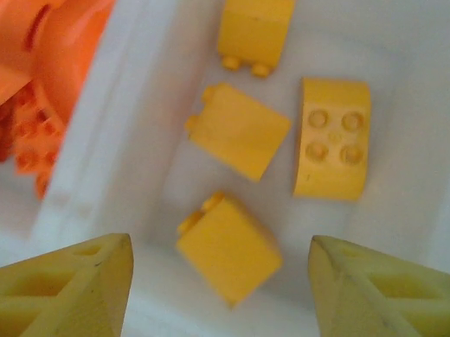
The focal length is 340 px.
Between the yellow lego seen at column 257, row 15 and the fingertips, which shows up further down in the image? The fingertips
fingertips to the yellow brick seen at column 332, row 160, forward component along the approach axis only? Approx. 6.8 cm
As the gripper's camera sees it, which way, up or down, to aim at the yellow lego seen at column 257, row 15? Up
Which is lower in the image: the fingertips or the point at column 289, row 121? The fingertips
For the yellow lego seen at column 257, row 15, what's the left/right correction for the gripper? Right by 1.6 cm
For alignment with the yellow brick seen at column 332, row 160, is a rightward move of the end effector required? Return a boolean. True
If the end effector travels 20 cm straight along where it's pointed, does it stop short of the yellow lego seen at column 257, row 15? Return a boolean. False
